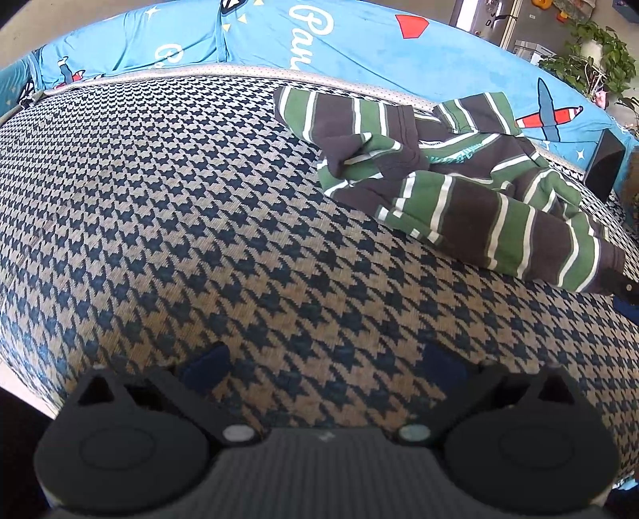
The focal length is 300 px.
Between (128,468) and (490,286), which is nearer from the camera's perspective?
(128,468)

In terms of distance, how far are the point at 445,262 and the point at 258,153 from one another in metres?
0.207

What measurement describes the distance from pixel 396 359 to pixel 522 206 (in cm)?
17.7

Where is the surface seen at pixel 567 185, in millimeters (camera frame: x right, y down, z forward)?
(299, -112, 266)

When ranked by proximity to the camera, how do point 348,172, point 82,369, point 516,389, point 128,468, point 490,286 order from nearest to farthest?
point 128,468
point 516,389
point 82,369
point 490,286
point 348,172

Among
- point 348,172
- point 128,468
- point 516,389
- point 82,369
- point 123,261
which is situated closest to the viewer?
point 128,468

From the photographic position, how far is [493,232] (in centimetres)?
21.4

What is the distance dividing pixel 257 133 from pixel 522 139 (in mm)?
342

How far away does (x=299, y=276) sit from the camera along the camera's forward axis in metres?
0.189

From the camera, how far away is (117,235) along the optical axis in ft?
0.624

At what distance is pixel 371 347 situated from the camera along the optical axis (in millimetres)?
165

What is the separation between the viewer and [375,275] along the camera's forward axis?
7.80 inches

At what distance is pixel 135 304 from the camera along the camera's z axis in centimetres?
15.8

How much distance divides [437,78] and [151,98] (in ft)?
1.580

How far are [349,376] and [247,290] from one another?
79mm

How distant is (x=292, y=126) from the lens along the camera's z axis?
25.7cm

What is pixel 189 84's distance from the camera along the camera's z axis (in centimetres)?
39.0

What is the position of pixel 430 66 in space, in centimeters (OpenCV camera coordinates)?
(18.1, -36.3, 39.9)

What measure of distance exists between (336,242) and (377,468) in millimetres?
177

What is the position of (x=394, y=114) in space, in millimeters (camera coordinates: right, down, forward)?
(77, -182, 297)

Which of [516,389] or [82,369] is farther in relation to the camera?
[82,369]

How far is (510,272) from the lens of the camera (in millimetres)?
212

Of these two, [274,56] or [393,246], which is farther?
[274,56]
